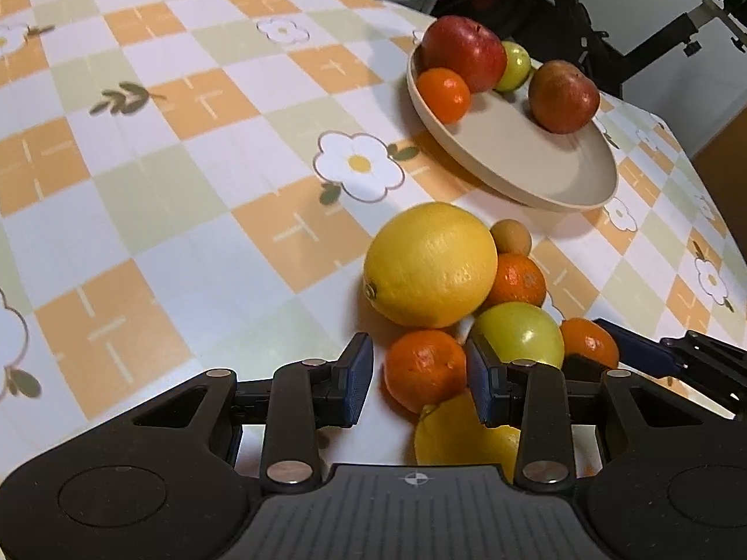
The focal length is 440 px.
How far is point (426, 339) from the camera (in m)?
0.176
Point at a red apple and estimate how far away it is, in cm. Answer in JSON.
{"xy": [456, 43], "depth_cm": 29.2}
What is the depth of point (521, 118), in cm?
36.2
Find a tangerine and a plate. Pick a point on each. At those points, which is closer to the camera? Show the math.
Tangerine: pixel (443, 91), depth ~ 28.4 cm
Plate: pixel (537, 167), depth ~ 32.8 cm
Depths: 28.4 < 32.8
Closer: tangerine
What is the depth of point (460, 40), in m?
0.292
